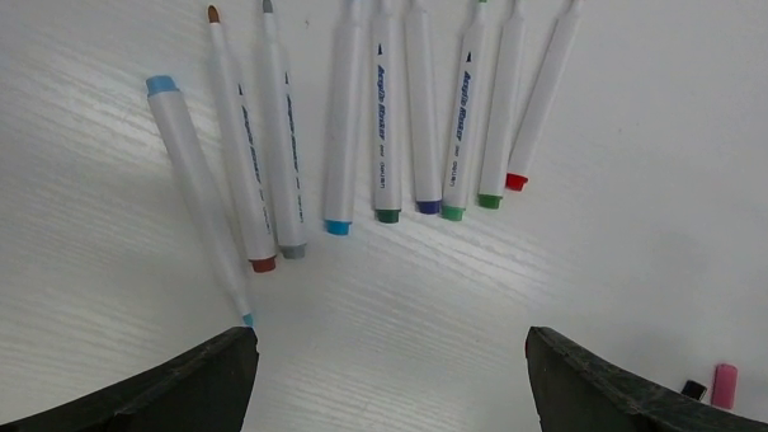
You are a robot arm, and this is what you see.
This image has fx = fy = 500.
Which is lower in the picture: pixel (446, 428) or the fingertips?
pixel (446, 428)
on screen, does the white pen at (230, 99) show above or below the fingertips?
above
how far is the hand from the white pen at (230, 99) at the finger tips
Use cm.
13
